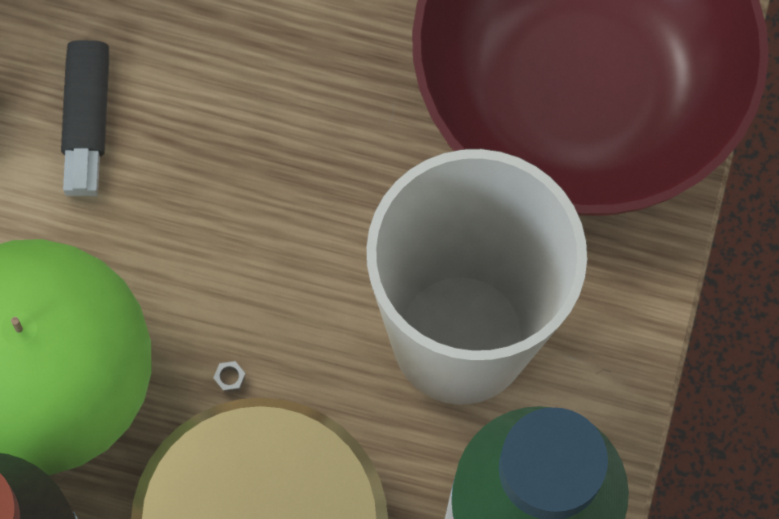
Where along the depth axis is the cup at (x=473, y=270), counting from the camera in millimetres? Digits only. 845
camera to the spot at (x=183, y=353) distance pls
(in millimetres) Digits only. 846
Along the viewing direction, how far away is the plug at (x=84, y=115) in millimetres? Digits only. 858
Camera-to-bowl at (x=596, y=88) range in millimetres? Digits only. 874
